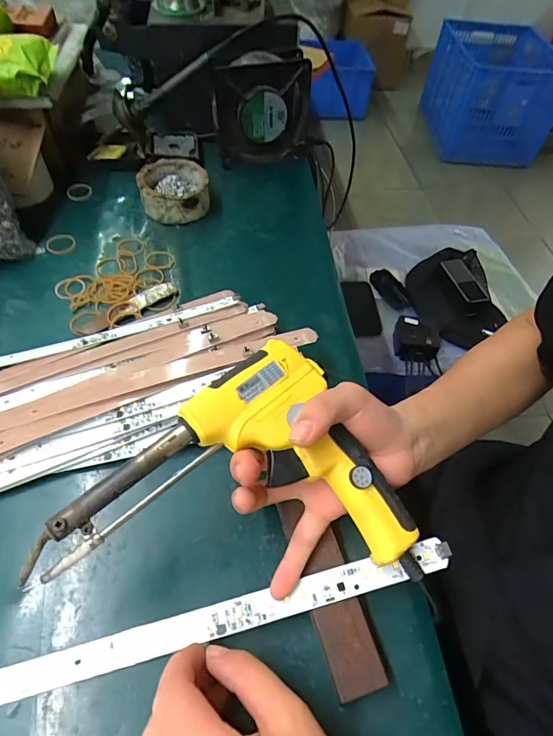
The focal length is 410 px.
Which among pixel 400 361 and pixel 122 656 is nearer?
pixel 122 656

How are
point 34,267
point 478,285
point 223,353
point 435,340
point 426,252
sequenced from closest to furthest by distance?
point 223,353
point 34,267
point 435,340
point 478,285
point 426,252

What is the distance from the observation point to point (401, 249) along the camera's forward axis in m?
1.081

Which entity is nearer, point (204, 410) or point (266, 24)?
point (204, 410)

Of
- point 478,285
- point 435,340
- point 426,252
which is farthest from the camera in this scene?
point 426,252

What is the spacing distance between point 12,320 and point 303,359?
0.325 metres

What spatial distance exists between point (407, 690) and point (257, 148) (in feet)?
1.955

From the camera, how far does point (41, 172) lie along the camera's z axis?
0.500m

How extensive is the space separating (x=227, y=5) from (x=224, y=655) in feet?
2.191

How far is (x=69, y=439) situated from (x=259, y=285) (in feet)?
0.763

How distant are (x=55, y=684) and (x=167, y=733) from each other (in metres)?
0.094

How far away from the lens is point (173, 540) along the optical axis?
286mm

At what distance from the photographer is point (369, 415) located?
10.19 inches

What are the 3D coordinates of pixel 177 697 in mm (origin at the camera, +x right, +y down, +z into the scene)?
(-45, 150, 188)

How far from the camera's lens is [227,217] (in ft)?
1.725

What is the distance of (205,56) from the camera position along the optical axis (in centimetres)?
50.9

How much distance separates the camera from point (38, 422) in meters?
0.307

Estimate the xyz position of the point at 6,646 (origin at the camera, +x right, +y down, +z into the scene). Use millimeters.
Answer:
(-160, 165, 244)

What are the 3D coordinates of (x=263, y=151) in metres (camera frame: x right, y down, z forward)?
(-0.017, -0.298, 0.568)

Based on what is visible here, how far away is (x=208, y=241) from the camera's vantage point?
487 millimetres

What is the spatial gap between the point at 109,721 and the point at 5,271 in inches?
16.65

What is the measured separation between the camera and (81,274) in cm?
43.9

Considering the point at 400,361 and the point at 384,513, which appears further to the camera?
the point at 400,361
